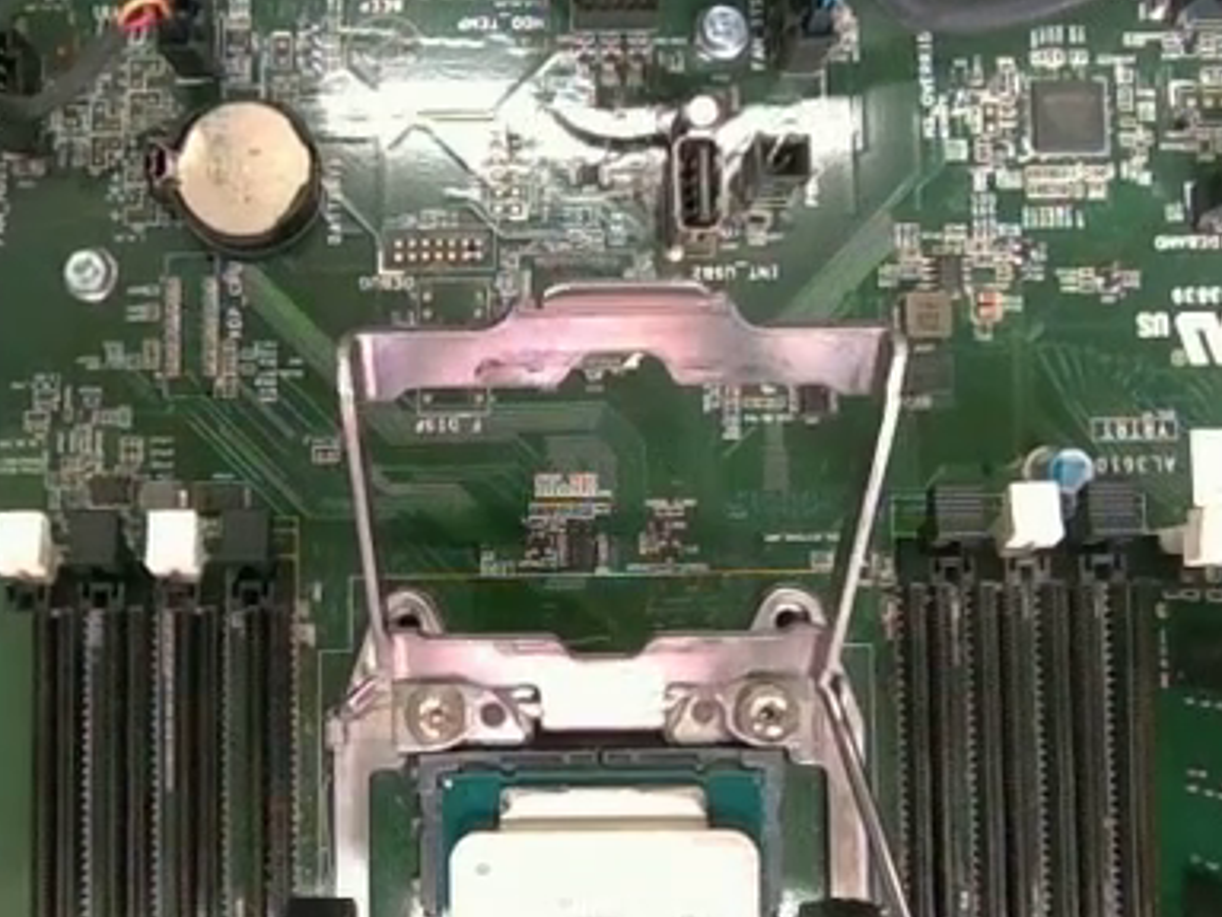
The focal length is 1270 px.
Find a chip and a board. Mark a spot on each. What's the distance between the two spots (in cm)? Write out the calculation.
Chip: at (1067, 106), depth ≈ 18.7 cm
Board: at (1023, 199), depth ≈ 18.7 cm
Offset in the image plane ≈ 1.6 cm
Depth offset = 18.7 − 18.7 = 0.0 cm
Total distance = √(offset in the image plane² + depth offset²) = √(1.6² + 0.0²) = 1.6 cm
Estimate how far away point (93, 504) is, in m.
0.18
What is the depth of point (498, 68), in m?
0.19
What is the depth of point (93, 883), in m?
0.18
